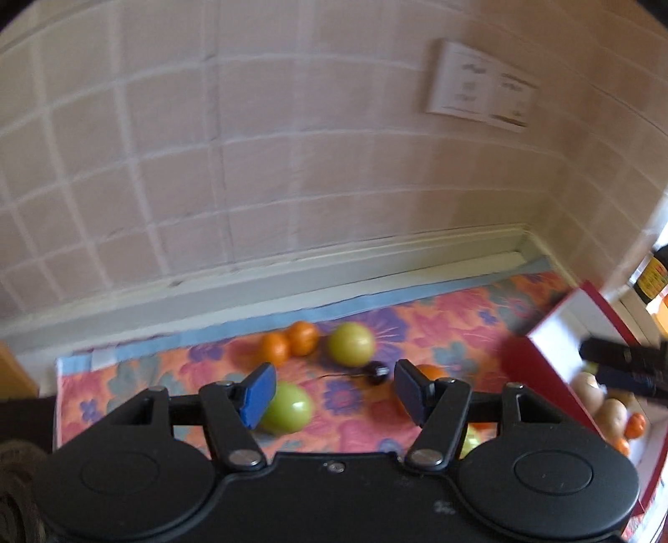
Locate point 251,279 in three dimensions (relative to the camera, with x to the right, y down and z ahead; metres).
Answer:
(-0.096, -0.015, 0.347)

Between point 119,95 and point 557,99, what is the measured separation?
0.51 metres

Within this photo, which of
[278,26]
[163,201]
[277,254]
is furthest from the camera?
[277,254]

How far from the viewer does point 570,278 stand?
0.43 meters

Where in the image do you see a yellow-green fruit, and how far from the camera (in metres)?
(349, 343), 0.303 metres

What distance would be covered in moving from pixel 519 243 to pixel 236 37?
555 millimetres

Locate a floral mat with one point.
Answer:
[376,325]

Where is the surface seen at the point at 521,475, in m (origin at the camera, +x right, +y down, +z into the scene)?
(0.037, 0.037, 0.046)

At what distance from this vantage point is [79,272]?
0.25 meters

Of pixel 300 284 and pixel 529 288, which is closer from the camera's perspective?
pixel 300 284

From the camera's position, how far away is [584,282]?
37.4cm

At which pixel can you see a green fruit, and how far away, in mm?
[287, 407], 250 mm

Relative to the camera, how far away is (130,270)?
0.28m

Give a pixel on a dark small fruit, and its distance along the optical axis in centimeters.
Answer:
[378,371], 30.3 centimeters

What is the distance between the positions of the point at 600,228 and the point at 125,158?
61.4 centimetres

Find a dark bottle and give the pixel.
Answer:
(653, 280)

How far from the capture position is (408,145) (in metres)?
0.30

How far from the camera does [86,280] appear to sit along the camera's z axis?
10.44 inches

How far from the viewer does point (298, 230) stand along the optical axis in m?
0.34

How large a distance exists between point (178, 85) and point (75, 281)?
0.24m

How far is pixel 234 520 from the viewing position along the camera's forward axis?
1.62 inches

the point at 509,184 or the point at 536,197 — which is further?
the point at 536,197
